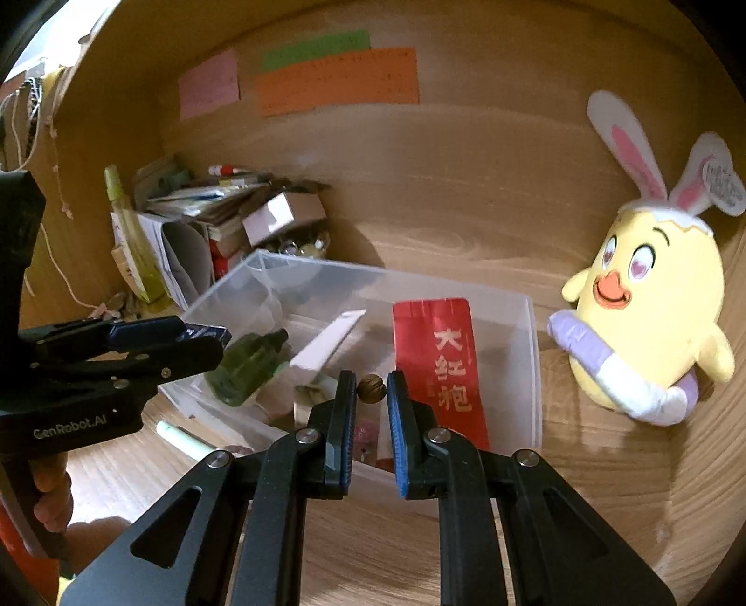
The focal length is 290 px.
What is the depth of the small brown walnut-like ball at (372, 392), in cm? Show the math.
Physical size ≈ 1.4 cm
Edges: (364, 376), (377, 403)
Size in the image = √((377 − 364)² + (403 − 376)²) = 30 px
Depth = focal length × physical size / size in the image = 290 × 1.4 / 30 = 13.5 cm
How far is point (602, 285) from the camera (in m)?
0.170
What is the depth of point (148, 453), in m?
0.175
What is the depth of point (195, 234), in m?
0.286
